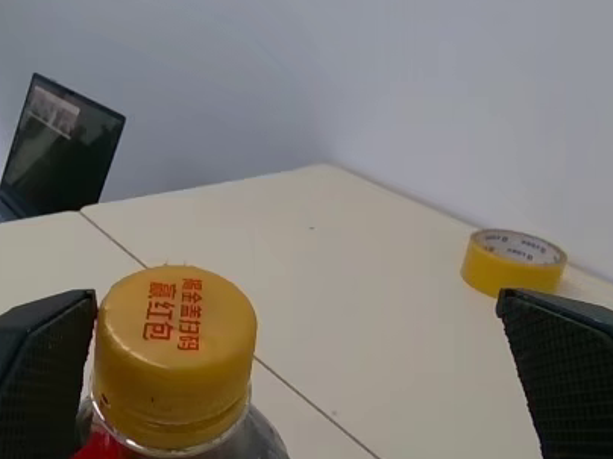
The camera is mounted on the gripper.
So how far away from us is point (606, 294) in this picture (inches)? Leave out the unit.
24.7

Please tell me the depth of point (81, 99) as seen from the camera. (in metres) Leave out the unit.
0.913

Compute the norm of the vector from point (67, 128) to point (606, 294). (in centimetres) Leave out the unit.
77.3

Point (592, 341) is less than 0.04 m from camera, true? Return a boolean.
False

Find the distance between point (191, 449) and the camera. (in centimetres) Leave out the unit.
9.0

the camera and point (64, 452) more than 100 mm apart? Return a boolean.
False

